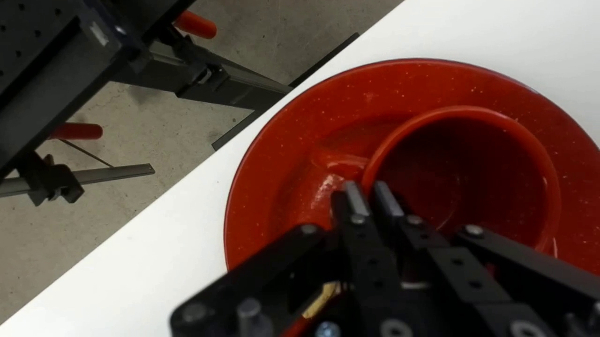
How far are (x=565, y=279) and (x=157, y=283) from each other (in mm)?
324

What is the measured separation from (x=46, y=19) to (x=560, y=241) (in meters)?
0.412

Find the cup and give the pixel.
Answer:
(468,178)

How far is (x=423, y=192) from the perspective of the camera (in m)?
0.249

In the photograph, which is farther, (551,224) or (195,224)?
(195,224)

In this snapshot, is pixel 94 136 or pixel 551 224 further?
pixel 94 136

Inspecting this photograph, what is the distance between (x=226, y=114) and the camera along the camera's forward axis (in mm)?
1289

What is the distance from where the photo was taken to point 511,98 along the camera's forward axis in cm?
20.8

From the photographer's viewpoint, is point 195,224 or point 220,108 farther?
point 220,108

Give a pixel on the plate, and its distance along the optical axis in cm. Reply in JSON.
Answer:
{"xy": [262, 192], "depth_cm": 26.1}

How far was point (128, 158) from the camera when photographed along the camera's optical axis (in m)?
1.404

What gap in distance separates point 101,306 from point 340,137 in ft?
0.984

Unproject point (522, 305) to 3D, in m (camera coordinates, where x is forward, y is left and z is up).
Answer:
(0.079, -0.051, -0.031)

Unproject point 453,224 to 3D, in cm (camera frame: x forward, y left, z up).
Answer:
(24.5, -10.8, -3.9)

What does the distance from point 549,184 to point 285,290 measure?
0.499ft

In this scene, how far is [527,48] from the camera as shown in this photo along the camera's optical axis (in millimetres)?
237

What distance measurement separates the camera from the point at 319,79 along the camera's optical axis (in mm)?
271

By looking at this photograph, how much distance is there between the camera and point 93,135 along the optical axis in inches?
19.08

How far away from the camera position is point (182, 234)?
316 millimetres
